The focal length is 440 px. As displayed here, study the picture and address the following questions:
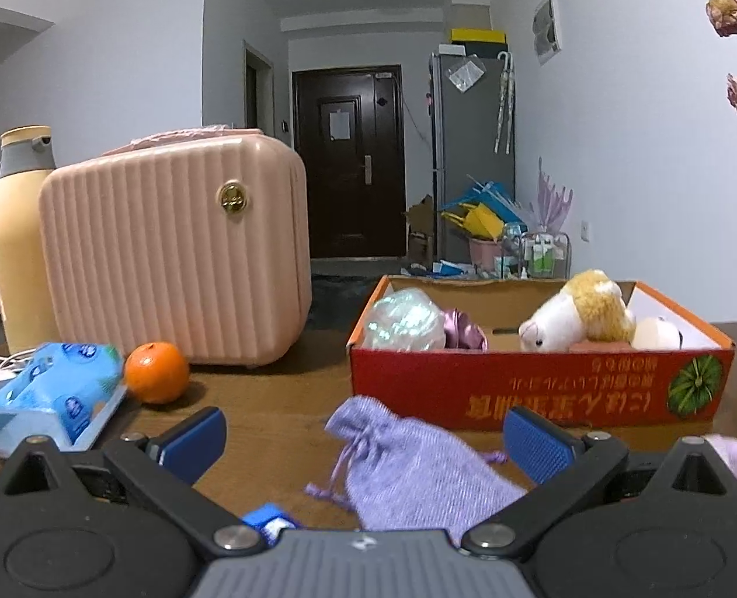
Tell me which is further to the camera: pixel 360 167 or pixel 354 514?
pixel 360 167

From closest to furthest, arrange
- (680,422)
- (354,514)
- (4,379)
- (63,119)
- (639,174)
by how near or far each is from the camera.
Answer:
(354,514)
(680,422)
(4,379)
(639,174)
(63,119)

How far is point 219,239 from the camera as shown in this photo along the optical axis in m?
0.393

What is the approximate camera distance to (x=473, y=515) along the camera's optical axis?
0.206 m

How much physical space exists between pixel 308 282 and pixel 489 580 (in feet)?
1.539

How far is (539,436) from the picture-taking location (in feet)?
0.372

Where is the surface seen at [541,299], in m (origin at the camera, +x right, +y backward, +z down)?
(0.212, -0.507, 0.000)

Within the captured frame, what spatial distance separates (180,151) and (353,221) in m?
4.481

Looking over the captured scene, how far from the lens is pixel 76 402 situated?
0.275 m

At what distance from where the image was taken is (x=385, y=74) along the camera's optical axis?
4.308 meters

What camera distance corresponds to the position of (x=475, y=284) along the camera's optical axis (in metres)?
0.513

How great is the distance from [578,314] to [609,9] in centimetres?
149.8

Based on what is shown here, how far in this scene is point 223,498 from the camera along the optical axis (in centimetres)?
25.5

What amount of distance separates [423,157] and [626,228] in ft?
11.399

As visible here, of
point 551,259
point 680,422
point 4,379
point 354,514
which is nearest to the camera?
point 354,514

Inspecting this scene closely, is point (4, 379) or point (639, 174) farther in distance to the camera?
point (639, 174)

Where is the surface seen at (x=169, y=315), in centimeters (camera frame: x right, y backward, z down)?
(-20.5, -41.6, 1.7)

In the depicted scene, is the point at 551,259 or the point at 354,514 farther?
the point at 551,259

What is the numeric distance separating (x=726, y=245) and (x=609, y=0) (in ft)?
3.394

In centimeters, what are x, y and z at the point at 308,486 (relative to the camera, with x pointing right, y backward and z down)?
(-3.8, -26.1, 12.0)

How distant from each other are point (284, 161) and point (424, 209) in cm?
407.2

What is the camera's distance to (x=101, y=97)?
2.339 metres

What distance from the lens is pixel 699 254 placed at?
908mm
